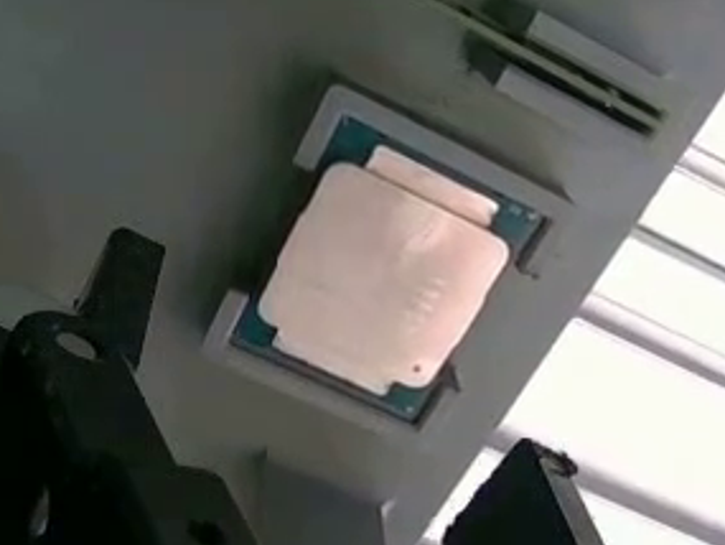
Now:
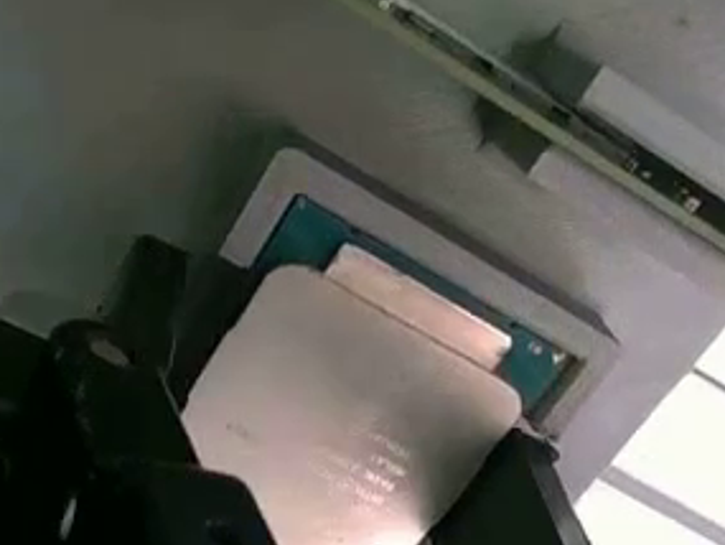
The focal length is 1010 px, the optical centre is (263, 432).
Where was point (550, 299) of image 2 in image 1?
[525, 177]
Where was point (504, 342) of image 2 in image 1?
[494, 207]
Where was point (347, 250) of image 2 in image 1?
[379, 150]
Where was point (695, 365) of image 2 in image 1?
[638, 222]
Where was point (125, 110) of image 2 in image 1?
[221, 68]
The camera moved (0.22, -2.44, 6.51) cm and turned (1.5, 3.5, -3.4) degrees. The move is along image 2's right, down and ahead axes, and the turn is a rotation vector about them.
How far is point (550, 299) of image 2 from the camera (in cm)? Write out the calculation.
Match in image 1: (525, 177)
Lens distortion: small
Corrected for the turn = (525, 177) rotated by (-1.5, -3.5, 3.4) degrees = (472, 222)
Shift in x = 472 - 550 = -78 px
Pixels from centre = 472 - 263 = 209 px
Depth = (focal length · move right - pixels from centre · move ahead) / shift = (1010 · 0.22 - 209 · 6.51) / (-78) = (222.2 - 1360.59) / (-78) = -1138.39 / (-78) = 14.6 cm
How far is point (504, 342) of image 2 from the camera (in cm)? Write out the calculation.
Match in image 1: (494, 207)
Lens distortion: small
Corrected for the turn = (494, 207) rotated by (-1.5, -3.5, 3.4) degrees = (441, 249)
Shift in y = 249 - 342 = -93 px
Pixels from centre = 249 - 432 = -183 px
Depth = (focal length · move down - pixels from centre · move ahead) / shift = (1010 · (-2.44) - (-183) · 6.51) / (-93) = (-2464.4 - (-1191.33)) / (-93) = -1273.07 / (-93) = 13.7 cm
